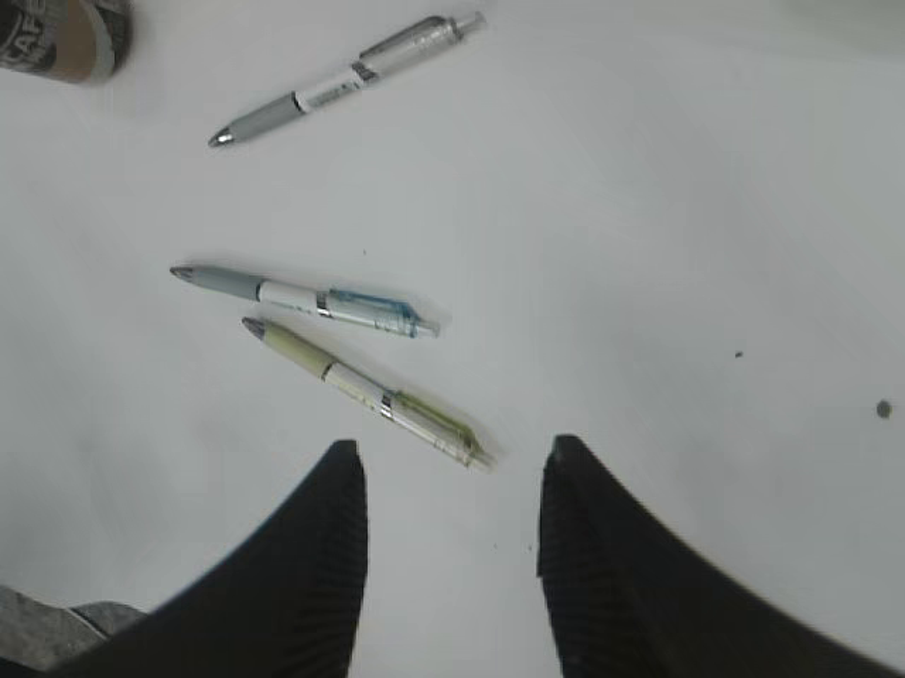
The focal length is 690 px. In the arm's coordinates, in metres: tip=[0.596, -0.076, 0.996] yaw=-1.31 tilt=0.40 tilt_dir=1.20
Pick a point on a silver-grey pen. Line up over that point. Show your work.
Silver-grey pen: at (431, 36)
Where the gripper would land: (585, 283)
Error right in the picture ≈ -0.073 m
Error up in the picture ≈ 0.110 m
Picture right, in the arm's axes = (cos(yaw), sin(yaw)) = (cos(-1.31), sin(-1.31)) = (0.258, -0.966)
Picture up, in the arm's axes = (-sin(yaw), cos(yaw)) = (0.966, 0.258)
Move = error right · picture right + error up · picture up = -0.073 · (0.258, -0.966) + 0.110 · (0.966, 0.258) = (0.087, 0.099) m
New position = tip + move = (0.596, -0.076) + (0.087, 0.099) = (0.683, 0.023) m
Distance to move = √(0.087² + 0.099²) = 0.132 m
Lined up to begin with (within 0.02 m)? 0.132 ≥ 0.02, so no
